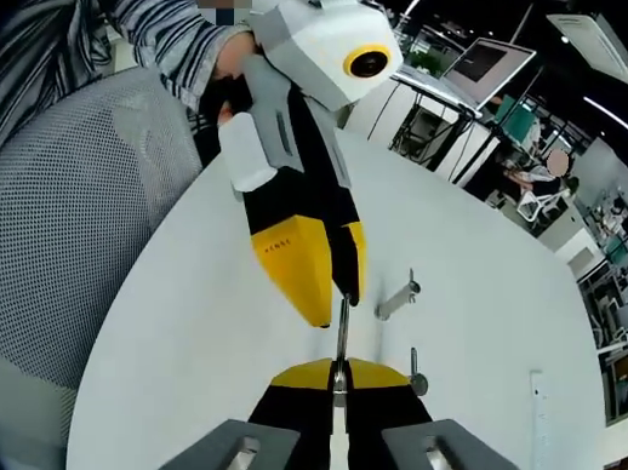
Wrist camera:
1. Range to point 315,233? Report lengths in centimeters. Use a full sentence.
Looking through the camera, point 315,233 is about 10.6 centimeters away.
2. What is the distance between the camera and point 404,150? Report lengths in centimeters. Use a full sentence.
The distance from the camera to point 404,150 is 236.5 centimeters.
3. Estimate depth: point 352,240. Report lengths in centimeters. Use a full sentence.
Measured from the camera, point 352,240 is 14.1 centimeters away.
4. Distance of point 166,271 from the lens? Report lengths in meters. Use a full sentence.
The camera sees point 166,271 at a depth of 0.218 meters.
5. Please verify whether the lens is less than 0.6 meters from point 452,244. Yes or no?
yes
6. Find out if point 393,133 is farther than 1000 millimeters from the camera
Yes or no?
yes
